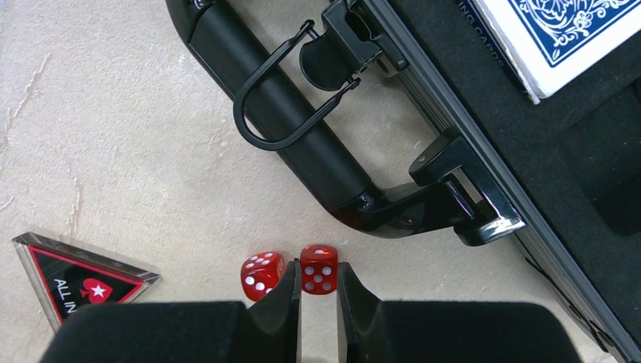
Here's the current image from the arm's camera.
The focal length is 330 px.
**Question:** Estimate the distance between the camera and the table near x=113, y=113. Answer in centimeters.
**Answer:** 15.1

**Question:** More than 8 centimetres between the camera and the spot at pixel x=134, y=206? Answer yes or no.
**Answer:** yes

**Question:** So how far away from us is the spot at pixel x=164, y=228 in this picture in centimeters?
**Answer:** 16.4

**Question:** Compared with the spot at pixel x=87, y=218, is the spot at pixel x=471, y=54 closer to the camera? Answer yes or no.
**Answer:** yes

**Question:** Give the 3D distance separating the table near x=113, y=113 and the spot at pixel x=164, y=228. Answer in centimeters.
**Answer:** 5.9

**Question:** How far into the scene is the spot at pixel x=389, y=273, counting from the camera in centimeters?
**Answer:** 16.4

